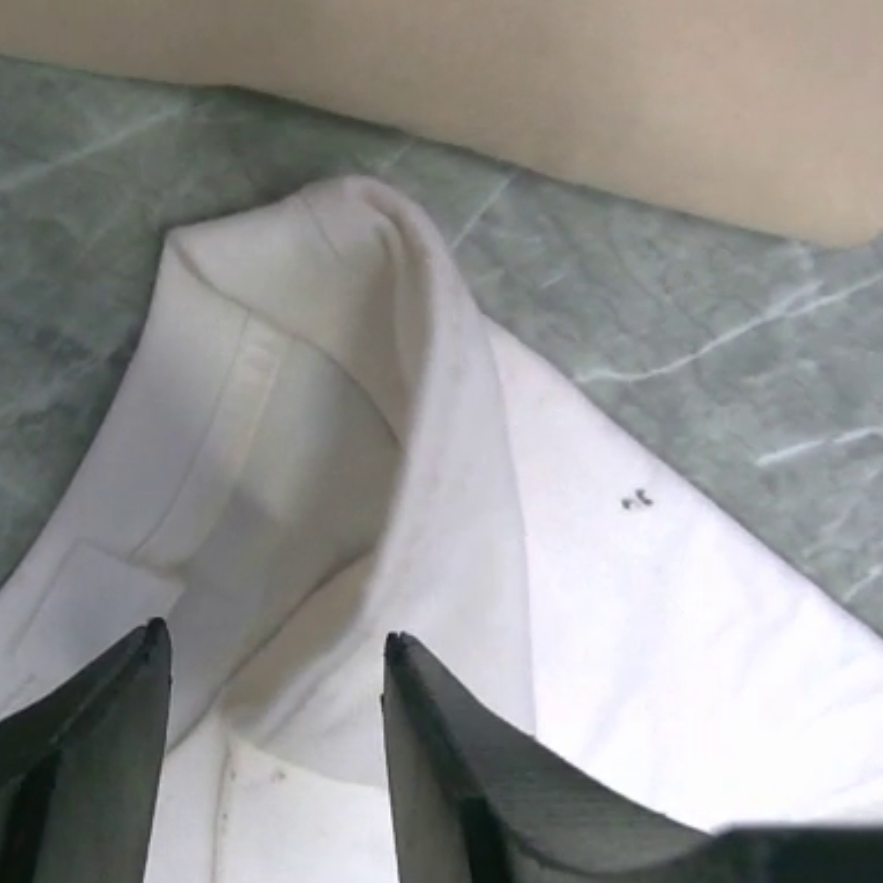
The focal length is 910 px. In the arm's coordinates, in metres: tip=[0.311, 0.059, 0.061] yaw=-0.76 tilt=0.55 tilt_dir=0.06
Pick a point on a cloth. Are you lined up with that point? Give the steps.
Cloth: pixel (338, 461)
Going straight down, the gripper lands at: (186, 513)
Error right in the image ~ 0.036 m
Error up in the image ~ 0.008 m
Image right, in the arm's axes = (cos(yaw), sin(yaw)) = (cos(-0.76), sin(-0.76)) = (0.725, -0.689)
Image up, in the arm's axes = (-sin(yaw), cos(yaw)) = (0.689, 0.725)
Move = error right * image right + error up * image up = 0.036 * (0.725, -0.689) + 0.008 * (0.689, 0.725) = (0.032, -0.019) m
Goal = tip + move = (0.311, 0.059) + (0.032, -0.019) = (0.343, 0.040) m
Distance to move = sqrt(0.032**2 + (-0.019)**2) = 0.037 m
Lined up (within 0.02 m)? 0.037 >= 0.02, so no
